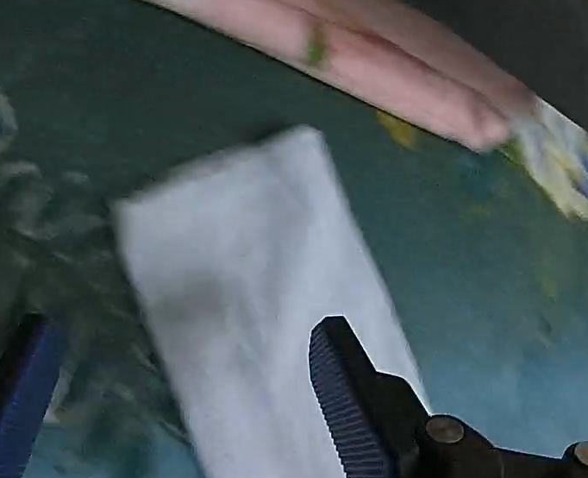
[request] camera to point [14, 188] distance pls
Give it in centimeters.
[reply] About 12.5 centimeters
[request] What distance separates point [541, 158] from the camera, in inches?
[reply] About 12.2 inches
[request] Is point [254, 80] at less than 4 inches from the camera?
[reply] No
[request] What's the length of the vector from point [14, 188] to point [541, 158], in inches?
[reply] About 11.7 inches
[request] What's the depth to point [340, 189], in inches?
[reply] About 7.7 inches
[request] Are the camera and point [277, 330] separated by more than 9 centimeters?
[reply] Yes
